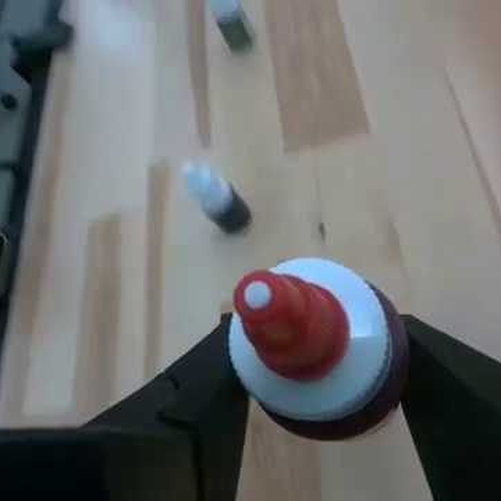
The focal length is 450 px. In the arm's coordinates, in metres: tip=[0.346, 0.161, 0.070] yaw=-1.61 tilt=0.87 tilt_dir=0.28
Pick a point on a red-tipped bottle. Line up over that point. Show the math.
Red-tipped bottle: at (312, 333)
Spot straight below the gripper: (322, 330)
Error right in the picture ≈ 0.007 m, after correcting for the viewing angle (in raw pixels, the point is left of the landing spot)
Error up in the picture ≈ -0.011 m
Picture right, in the arm's axes = (cos(yaw), sin(yaw)) = (cos(-1.61), sin(-1.61)) = (-0.039, -0.999)
Picture up, in the arm's axes = (-sin(yaw), cos(yaw)) = (0.999, -0.039)
Move = error right * picture right + error up * picture up = 0.007 * (-0.039, -0.999) + (-0.011) * (0.999, -0.039) = (-0.011, -0.007) m
Target = tip + move = (0.346, 0.161) + (-0.011, -0.007) = (0.335, 0.154) m
Distance to move = sqrt((-0.011)^2 + (-0.007)^2) = 0.013 m
Lined up before the move (within 0.02 m)? 0.013 < 0.02, so yes
